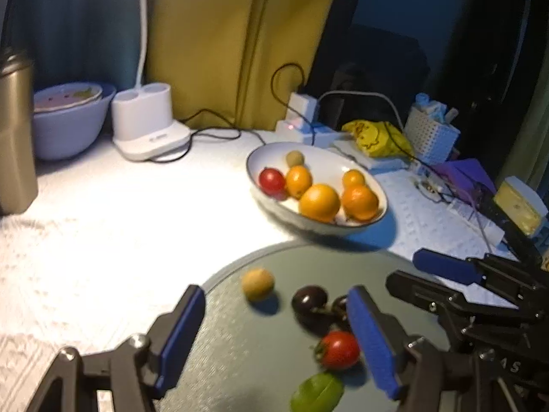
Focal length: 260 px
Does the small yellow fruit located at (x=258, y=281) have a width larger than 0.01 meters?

Yes

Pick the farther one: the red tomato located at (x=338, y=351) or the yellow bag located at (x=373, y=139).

The yellow bag is more distant.

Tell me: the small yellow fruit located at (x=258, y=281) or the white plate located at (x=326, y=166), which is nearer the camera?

Pretty sure it's the small yellow fruit.

